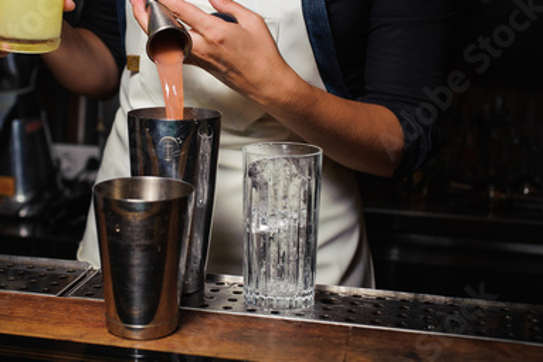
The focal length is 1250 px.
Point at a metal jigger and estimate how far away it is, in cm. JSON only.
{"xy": [159, 19], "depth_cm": 115.5}
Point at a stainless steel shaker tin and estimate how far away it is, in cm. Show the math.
Pixel: (182, 163)
Opposite edges: (163, 108), (203, 287)
Apparent size = sqrt((203 - 163)**2 + (287 - 108)**2) = 183 px
True size ~ 17.4 cm
Distance = focal length * true size / apparent size = 1250 * 17.4 / 183 = 118.9 cm
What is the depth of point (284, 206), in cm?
118.2
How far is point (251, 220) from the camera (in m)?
1.19
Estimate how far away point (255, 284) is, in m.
1.20
